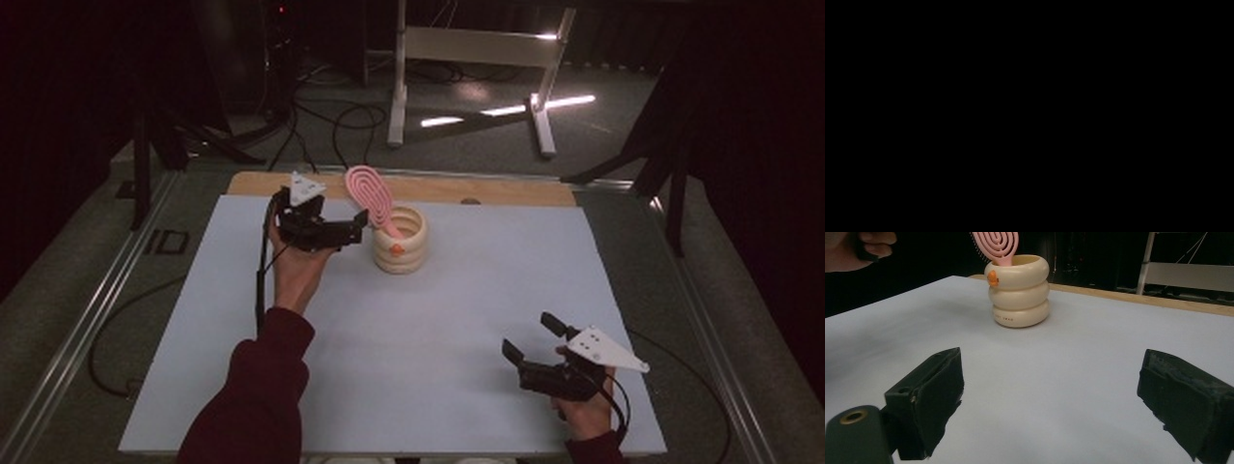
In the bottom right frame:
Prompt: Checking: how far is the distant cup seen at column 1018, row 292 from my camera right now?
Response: 312mm

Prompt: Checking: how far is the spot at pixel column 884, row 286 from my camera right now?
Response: 786mm

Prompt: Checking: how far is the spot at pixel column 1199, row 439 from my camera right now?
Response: 62mm

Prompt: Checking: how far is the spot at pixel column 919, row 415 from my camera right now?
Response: 61mm

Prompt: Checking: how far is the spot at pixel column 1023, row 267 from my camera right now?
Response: 297mm

